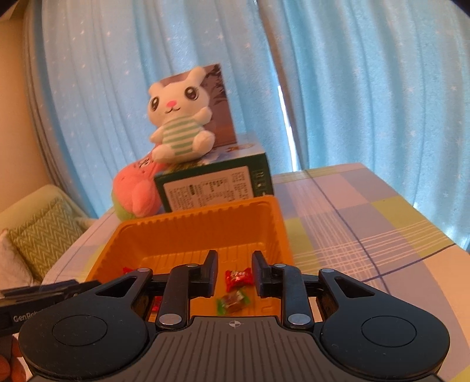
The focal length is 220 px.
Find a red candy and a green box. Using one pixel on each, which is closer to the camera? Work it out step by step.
Red candy: pixel (235, 279), depth ≈ 26.3 cm
Green box: pixel (232, 173), depth ≈ 36.1 cm
Compare the depths: 26.3 < 36.1
Closer: red candy
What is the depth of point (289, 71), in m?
0.49
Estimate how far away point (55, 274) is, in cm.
36.0
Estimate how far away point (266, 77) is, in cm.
50.4
